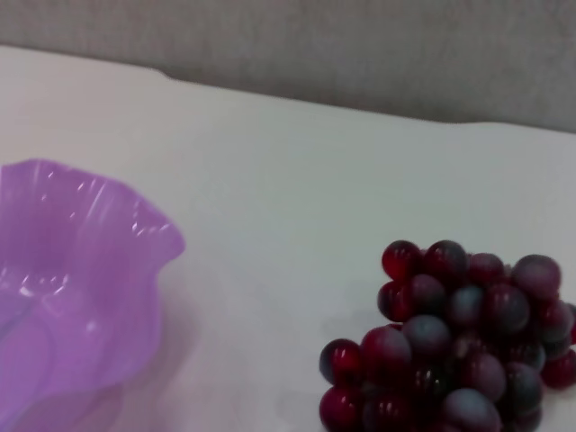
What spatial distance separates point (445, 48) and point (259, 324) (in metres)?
0.332

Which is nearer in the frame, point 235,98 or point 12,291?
point 12,291

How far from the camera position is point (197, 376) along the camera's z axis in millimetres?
289

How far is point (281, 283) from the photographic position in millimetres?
346

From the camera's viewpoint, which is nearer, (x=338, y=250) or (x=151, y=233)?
(x=151, y=233)

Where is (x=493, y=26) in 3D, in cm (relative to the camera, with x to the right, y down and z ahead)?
(17.5, -16.7, 48.2)

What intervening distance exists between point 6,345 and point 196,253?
123 millimetres

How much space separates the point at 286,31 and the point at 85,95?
8.95 inches

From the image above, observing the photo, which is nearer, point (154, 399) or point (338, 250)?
point (154, 399)

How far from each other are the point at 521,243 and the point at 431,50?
0.747ft

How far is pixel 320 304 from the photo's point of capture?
331mm

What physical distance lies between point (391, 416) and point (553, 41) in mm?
381

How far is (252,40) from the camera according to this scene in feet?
1.952

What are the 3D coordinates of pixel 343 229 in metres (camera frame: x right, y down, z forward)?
(0.035, 0.008, 0.391)

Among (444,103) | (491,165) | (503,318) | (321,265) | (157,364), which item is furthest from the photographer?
(444,103)

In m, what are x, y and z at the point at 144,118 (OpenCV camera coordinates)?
(-0.148, -0.098, 0.541)

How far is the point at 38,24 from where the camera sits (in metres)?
0.726

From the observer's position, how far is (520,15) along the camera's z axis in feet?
1.538

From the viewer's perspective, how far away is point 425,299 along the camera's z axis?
0.258 meters

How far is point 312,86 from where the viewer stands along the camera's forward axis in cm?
59.0

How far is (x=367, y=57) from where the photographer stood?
547 mm

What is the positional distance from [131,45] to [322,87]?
25.6 centimetres

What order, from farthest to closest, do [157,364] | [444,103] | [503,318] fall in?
[444,103] → [157,364] → [503,318]
